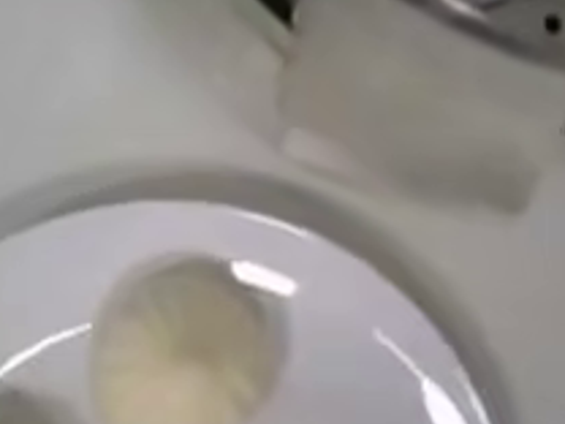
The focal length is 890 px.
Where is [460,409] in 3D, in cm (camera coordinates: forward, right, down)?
(41.8, 8.5, 9.4)

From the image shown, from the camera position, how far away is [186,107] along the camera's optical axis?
0.44 m

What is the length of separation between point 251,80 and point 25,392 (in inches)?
7.17

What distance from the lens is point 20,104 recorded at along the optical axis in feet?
1.39

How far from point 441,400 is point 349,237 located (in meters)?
0.09

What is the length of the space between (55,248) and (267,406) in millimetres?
120

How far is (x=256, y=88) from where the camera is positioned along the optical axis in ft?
1.46

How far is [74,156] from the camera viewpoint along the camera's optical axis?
42.3cm

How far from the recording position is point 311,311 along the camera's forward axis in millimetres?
417

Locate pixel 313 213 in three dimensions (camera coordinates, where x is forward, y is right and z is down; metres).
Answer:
(0.438, 0.016, 0.001)

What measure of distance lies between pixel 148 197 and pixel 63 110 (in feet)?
0.19

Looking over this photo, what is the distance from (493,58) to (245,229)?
7.34 inches

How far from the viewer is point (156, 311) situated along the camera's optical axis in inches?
15.88

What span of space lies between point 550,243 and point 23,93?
27.2 centimetres

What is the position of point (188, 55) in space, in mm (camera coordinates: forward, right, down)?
(441, -46, -76)

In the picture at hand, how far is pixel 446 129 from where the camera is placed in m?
0.25

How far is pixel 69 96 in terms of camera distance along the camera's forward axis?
0.43 m

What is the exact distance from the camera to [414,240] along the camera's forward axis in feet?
1.46
